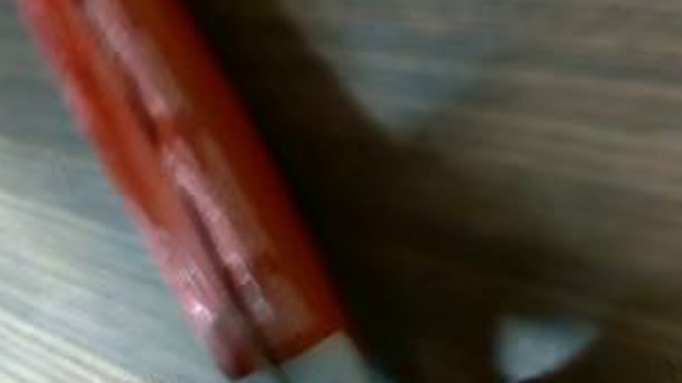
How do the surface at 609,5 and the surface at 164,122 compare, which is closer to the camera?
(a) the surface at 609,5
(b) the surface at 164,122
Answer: a
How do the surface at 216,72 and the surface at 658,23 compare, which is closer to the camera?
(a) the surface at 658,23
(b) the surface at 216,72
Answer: a
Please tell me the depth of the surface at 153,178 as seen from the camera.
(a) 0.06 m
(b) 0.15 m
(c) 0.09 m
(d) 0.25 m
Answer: c
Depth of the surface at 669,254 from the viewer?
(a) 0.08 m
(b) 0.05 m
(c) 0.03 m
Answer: a
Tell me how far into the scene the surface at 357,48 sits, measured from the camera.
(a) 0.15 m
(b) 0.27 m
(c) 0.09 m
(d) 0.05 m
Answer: c
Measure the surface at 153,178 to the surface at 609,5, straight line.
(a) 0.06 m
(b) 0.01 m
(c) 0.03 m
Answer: a
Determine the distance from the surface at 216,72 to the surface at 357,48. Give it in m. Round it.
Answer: 0.02 m
